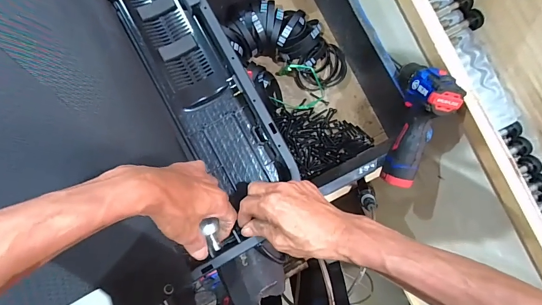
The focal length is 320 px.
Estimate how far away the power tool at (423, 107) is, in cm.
56.6
